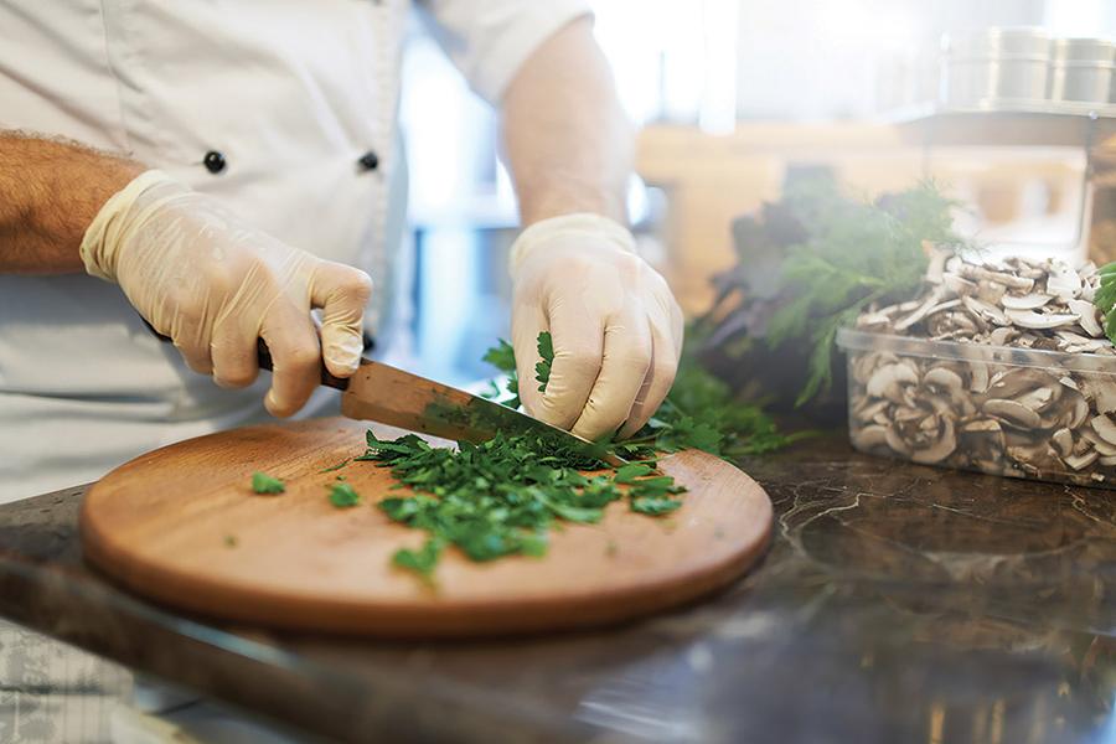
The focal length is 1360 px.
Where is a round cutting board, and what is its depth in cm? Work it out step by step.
Pixel: (350, 552)
Endpoints: (82, 527), (752, 562)
Size in the image = sqrt((752 - 82)**2 + (562 - 527)**2) = 671 px
Real size ~ 31.9 cm
Depth = focal length * real size / size in the image = 1360 * 31.9 / 671 = 64.7 cm
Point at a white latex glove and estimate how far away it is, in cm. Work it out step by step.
Pixel: (228, 288)
Endpoints: (99, 213), (357, 362)
Size in the image = sqrt((357 - 99)**2 + (362 - 213)**2) = 298 px
Real size ~ 18.0 cm
Depth = focal length * real size / size in the image = 1360 * 18.0 / 298 = 82.1 cm
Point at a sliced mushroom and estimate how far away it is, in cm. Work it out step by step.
Pixel: (1039, 319)
Endpoints: (1003, 313), (1076, 321)
Size in the image = sqrt((1076 - 1003)**2 + (321 - 313)**2) = 73 px
Real size ~ 4.3 cm
Depth = focal length * real size / size in the image = 1360 * 4.3 / 73 = 80.1 cm
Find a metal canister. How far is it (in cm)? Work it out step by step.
Pixel: (996, 66)
Endpoints: (944, 76), (1049, 56)
Size in the image = sqrt((1049 - 944)**2 + (76 - 56)**2) = 107 px
Real size ~ 7.7 cm
Depth = focal length * real size / size in the image = 1360 * 7.7 / 107 = 97.9 cm
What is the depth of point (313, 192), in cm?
96.4
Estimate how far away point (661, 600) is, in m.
0.630
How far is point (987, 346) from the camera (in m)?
0.795
